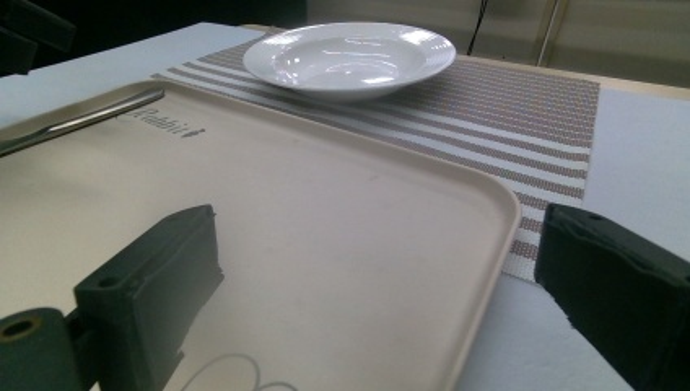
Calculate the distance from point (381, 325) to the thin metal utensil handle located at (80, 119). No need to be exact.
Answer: 322 mm
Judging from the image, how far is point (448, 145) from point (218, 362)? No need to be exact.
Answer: 209 mm
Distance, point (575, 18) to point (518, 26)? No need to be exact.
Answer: 165 mm
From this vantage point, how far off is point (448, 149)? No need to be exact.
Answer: 265 mm
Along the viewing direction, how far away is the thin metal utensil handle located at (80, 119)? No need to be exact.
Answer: 312 mm
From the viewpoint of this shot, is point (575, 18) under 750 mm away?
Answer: no
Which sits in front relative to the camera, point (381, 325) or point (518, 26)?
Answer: point (381, 325)
